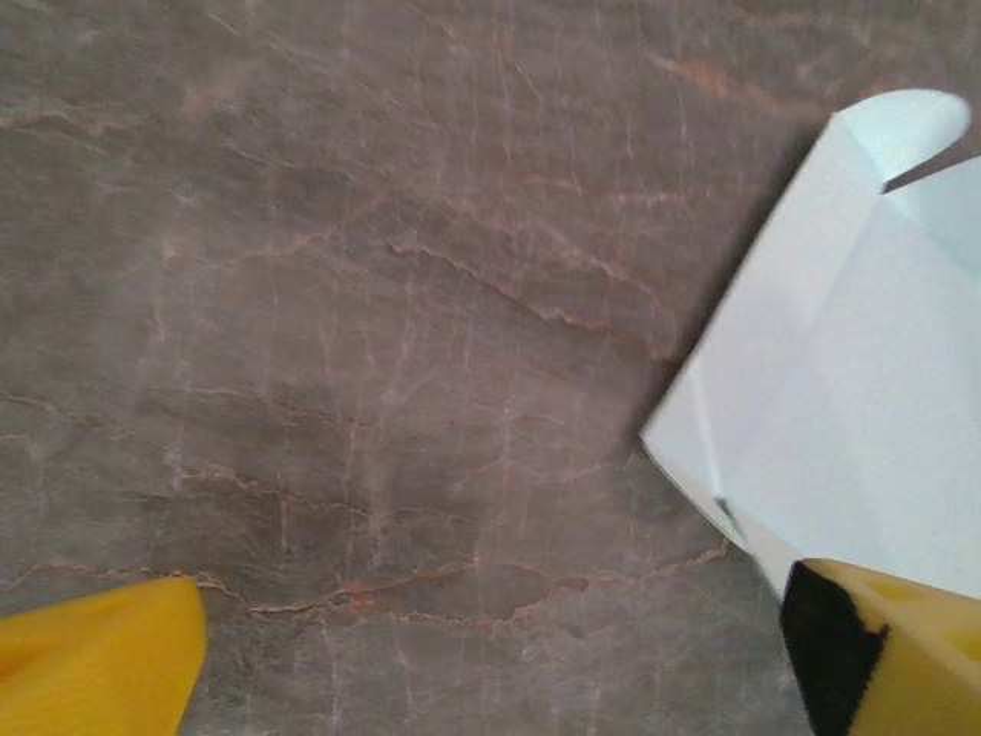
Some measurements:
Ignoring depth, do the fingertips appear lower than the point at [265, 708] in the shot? no
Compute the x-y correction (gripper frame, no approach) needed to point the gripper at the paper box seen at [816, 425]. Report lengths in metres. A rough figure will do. 0.12 right, then 0.04 down
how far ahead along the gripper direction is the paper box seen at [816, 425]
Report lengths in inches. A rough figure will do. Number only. 5
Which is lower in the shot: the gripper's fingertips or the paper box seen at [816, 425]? the gripper's fingertips
